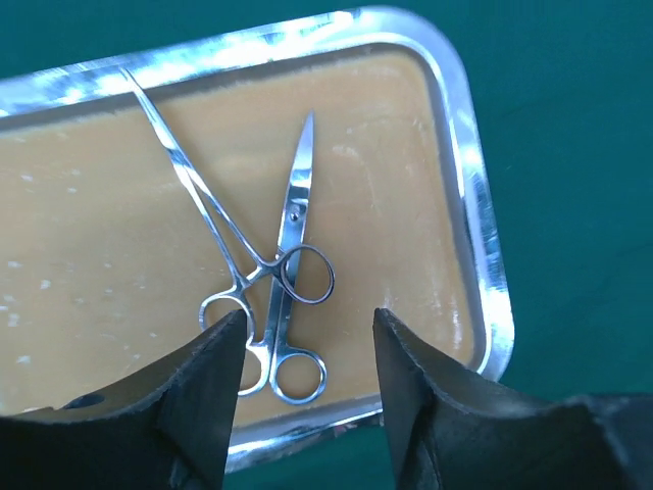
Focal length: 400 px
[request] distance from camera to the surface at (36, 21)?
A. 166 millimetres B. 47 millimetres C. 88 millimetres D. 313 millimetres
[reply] A. 166 millimetres
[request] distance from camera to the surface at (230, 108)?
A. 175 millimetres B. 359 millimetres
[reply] A. 175 millimetres
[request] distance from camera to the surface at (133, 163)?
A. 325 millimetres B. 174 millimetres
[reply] B. 174 millimetres
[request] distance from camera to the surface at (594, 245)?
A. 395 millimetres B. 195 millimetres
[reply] B. 195 millimetres
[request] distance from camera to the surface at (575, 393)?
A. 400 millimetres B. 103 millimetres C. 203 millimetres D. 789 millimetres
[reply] C. 203 millimetres
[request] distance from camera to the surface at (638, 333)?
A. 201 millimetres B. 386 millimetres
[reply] A. 201 millimetres
